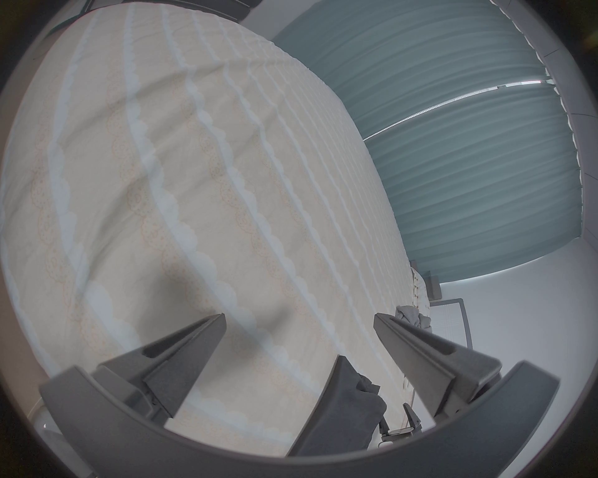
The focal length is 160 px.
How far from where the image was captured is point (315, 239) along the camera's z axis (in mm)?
237

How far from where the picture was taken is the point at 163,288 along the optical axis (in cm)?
8.9

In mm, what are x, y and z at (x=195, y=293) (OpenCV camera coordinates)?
(-77, 41, 105)

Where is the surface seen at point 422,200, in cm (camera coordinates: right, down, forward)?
(114.4, -35.5, 122.8)

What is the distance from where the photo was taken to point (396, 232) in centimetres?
98.6

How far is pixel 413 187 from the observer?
122.3 cm

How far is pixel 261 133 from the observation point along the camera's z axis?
198mm

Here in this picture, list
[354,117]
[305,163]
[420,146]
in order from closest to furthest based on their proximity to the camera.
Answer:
1. [305,163]
2. [420,146]
3. [354,117]

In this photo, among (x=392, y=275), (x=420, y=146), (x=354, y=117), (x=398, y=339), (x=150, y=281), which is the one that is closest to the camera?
(x=398, y=339)

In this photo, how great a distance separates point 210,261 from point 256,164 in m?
0.126

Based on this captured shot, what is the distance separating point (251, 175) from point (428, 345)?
0.661 ft

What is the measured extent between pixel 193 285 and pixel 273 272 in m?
0.081

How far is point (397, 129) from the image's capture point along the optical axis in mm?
1074

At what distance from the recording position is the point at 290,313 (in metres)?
0.170

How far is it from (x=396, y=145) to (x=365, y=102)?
1.563 feet

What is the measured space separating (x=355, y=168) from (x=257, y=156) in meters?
0.466

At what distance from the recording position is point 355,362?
24.7 cm

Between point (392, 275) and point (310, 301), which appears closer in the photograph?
point (310, 301)

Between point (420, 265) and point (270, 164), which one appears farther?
point (420, 265)

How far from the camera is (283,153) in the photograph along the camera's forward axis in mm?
229

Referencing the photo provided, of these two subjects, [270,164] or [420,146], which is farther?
[420,146]

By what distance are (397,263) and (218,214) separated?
833 mm

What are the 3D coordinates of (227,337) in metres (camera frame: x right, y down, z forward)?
(-0.058, 0.080, 0.113)
